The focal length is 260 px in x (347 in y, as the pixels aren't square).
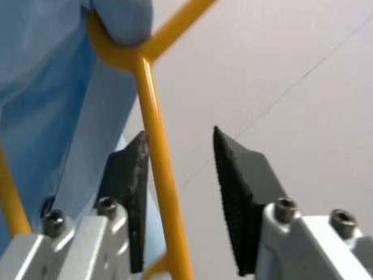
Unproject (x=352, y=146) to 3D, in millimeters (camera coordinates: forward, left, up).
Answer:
(641, -378, -12)

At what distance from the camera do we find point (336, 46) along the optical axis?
64.6 centimetres

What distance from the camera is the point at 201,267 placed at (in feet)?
2.15

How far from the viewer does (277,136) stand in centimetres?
64.2

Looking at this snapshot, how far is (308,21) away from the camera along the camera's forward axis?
65.4 cm

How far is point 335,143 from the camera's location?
2.109 feet

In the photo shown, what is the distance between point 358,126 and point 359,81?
0.247 ft

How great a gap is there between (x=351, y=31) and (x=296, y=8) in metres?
0.13

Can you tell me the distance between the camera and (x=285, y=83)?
25.47 inches

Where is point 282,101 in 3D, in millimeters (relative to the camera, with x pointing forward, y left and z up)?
(645, -223, 66)

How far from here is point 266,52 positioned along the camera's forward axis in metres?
0.66

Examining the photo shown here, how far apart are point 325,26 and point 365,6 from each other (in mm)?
90

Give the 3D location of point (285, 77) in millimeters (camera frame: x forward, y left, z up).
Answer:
(648, -229, 109)

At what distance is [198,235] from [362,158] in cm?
39.9

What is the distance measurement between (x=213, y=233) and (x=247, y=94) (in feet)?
0.89

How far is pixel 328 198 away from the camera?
0.63 metres

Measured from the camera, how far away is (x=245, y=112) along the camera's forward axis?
0.65 meters
